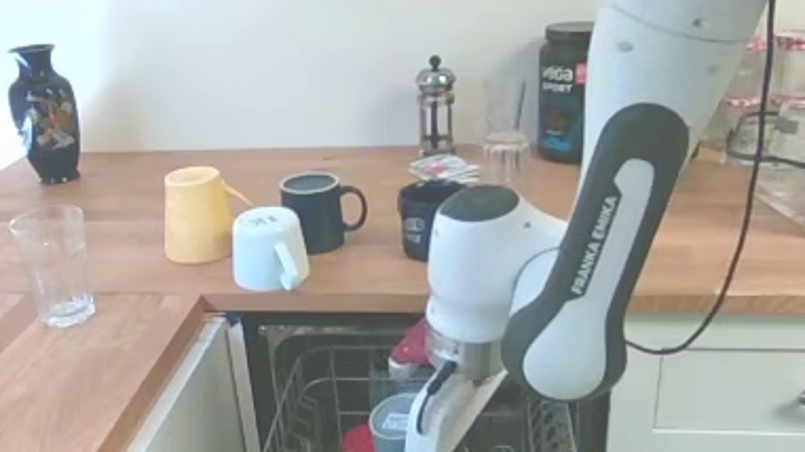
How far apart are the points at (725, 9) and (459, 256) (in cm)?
29.0
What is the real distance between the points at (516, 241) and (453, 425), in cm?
19.7
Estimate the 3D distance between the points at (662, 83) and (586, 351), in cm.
20.8
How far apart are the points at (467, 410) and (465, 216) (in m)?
0.219
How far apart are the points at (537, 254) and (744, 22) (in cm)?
25.6
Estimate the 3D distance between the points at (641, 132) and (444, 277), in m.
0.237
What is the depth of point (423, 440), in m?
0.790
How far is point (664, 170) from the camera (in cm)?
58.5
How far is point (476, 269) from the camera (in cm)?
73.8
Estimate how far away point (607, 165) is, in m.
0.594
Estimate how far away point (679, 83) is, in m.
0.581
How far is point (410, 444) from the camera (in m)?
0.801
